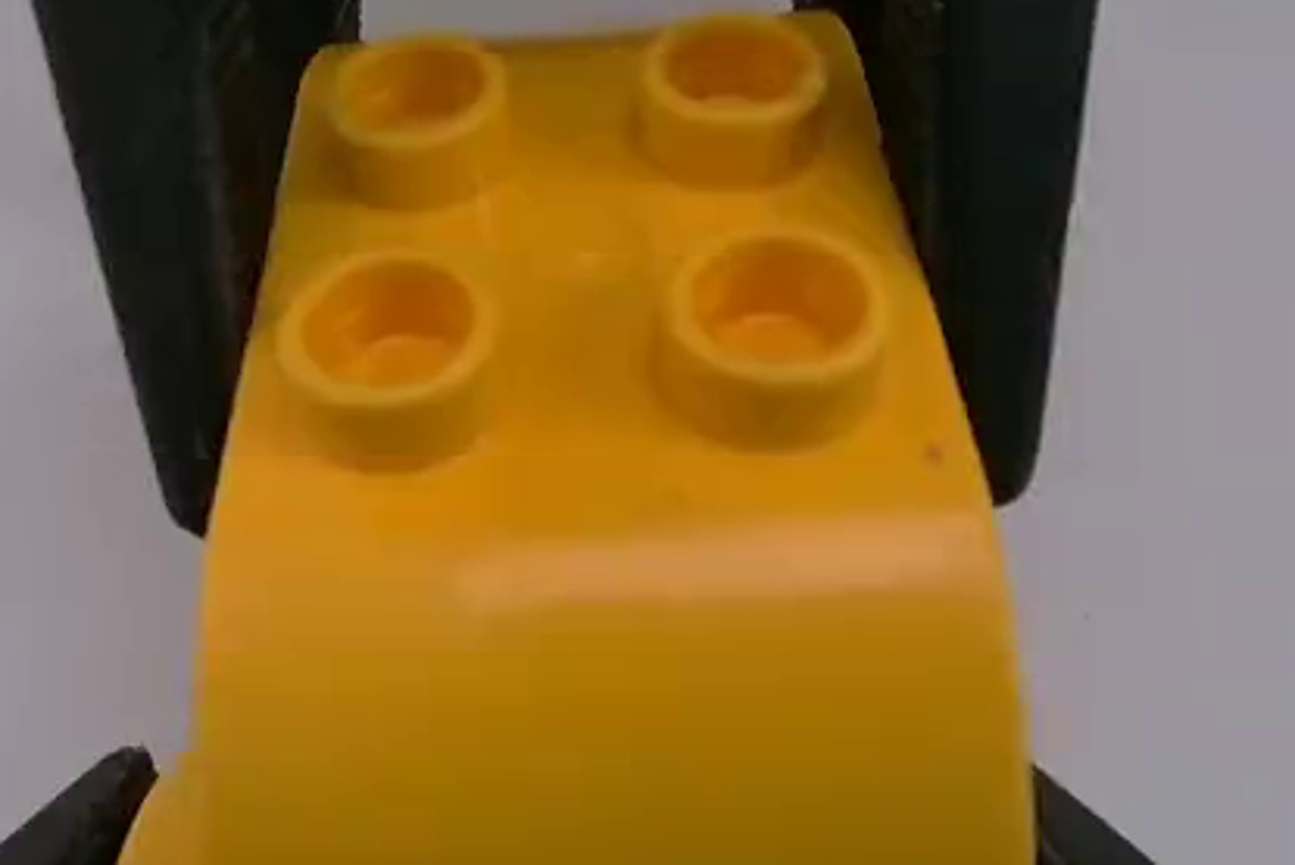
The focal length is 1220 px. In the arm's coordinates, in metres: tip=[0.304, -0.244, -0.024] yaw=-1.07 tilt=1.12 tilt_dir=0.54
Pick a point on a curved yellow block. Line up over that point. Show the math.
Curved yellow block: pixel (613, 807)
Where the gripper would land: (551, 807)
Error right in the image ≈ 0.006 m
Error up in the image ≈ -0.016 m
Image right, in the arm's axes = (cos(yaw), sin(yaw)) = (cos(-1.07), sin(-1.07)) = (0.480, -0.877)
Image up, in the arm's axes = (-sin(yaw), cos(yaw)) = (0.877, 0.480)
Move = error right × image right + error up × image up = 0.006 × (0.480, -0.877) + (-0.016) × (0.877, 0.480) = (-0.011, -0.013) m
New position = tip + move = (0.304, -0.244) + (-0.011, -0.013) = (0.293, -0.257) m
Length of the move = √((-0.011)² + (-0.013)²) = 0.017 m
Lined up to begin with (within 0.02 m)? 0.017 < 0.02, so yes
